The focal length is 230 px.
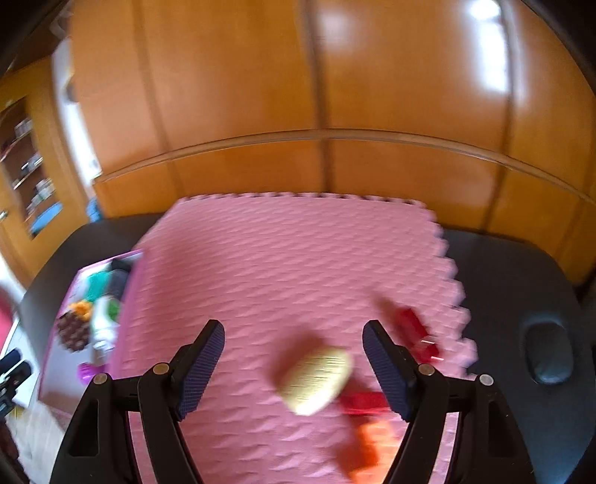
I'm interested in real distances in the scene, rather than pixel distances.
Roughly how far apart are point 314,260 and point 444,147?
32.9 cm

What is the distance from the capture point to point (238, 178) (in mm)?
478

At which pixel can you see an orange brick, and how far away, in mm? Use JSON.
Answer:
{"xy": [372, 439], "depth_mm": 132}

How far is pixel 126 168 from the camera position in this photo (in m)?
0.51

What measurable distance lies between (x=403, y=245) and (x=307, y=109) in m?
0.29

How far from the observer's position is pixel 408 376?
2.65 inches

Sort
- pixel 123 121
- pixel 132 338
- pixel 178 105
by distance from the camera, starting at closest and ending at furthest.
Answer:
pixel 132 338 → pixel 178 105 → pixel 123 121

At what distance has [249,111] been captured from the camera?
0.37 m

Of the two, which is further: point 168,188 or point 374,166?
point 168,188

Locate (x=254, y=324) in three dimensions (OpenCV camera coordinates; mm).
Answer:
(-45, 74, 255)

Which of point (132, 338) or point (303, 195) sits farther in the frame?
point (303, 195)

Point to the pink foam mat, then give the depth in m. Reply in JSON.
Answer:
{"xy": [298, 260], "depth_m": 0.324}

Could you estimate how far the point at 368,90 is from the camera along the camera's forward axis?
295mm

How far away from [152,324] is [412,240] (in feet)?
1.32

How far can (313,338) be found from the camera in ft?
0.77

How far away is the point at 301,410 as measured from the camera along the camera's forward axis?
16.2 cm

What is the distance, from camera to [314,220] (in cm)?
39.0

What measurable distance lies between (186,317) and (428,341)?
284 mm

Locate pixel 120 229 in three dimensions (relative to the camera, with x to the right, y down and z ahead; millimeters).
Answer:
(-538, -95, 562)
